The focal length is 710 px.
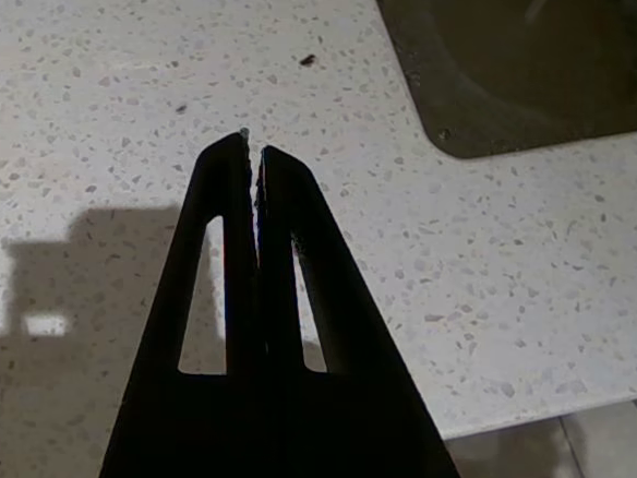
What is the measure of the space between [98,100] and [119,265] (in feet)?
0.219

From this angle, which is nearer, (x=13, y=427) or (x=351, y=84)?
(x=13, y=427)

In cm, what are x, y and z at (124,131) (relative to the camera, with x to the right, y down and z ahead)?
(-7.3, -4.1, 25.7)

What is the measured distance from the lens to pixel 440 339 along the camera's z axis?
0.856ft

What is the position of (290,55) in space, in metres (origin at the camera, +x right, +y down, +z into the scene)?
(-0.012, -0.075, 0.287)

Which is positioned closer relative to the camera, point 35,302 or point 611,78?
point 35,302

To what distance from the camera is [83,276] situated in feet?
0.772

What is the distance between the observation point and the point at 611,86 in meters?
0.331

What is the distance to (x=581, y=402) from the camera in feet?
0.878

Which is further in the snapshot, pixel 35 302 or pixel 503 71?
pixel 503 71

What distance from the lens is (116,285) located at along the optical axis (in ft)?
0.778

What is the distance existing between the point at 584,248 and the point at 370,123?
91mm

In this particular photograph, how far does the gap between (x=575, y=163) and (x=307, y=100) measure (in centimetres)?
10.8

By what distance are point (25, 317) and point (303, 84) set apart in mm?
140

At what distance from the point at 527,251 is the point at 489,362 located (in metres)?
0.046

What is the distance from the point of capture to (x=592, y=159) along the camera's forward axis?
303 mm

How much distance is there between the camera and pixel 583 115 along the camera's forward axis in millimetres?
319

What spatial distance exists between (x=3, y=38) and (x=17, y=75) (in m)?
0.018

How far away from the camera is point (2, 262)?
0.753ft

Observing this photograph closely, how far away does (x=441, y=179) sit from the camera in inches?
11.15

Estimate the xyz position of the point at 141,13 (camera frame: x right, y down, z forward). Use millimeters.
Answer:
(-72, -92, 276)
